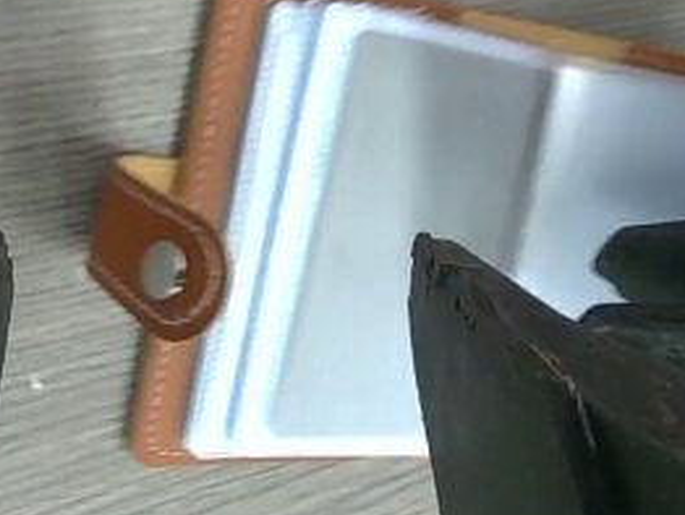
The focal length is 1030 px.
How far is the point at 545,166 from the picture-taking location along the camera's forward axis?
0.766 feet

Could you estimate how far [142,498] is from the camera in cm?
21.9

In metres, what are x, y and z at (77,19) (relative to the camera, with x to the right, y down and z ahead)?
(-0.048, -0.043, 0.180)

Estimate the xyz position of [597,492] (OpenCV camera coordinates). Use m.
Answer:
(0.019, 0.018, 0.083)

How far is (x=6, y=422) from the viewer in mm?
197

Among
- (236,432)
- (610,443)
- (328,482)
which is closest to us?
(610,443)

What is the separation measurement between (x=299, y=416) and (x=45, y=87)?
8.8cm

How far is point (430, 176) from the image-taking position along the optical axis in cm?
21.9

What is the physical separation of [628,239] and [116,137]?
10.8 centimetres

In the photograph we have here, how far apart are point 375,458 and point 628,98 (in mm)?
102

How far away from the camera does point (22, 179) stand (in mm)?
184

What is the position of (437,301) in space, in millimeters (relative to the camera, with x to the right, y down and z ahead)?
(12, 5, 134)

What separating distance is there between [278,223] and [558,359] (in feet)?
0.367

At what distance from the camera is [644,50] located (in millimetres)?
242

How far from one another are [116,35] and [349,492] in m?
0.122

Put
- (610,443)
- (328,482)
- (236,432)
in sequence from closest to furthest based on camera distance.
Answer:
(610,443)
(236,432)
(328,482)

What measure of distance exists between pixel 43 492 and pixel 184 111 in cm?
8.1

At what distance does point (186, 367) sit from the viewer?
207 millimetres

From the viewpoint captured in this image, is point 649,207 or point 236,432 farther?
point 649,207

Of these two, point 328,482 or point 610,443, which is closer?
point 610,443

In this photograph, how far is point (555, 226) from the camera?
24.0 cm

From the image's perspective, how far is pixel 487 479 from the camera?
113 millimetres
